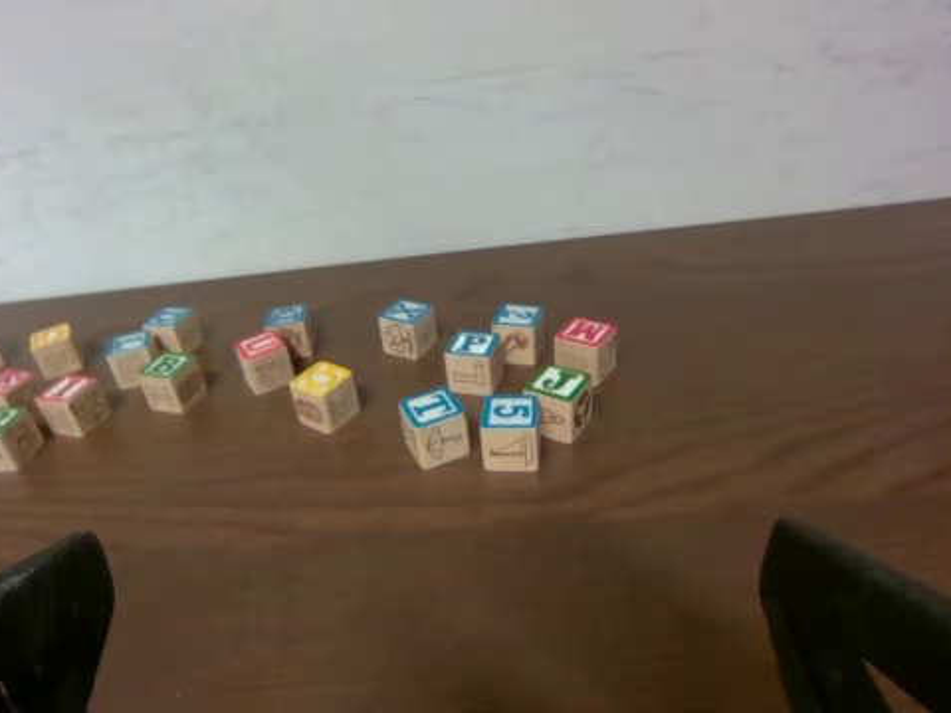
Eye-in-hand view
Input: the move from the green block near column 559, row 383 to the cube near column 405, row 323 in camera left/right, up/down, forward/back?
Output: left by 0.090 m, up by 0.037 m, forward by 0.084 m
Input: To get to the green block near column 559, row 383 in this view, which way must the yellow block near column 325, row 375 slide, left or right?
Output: right
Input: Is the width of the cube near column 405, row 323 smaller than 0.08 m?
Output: yes
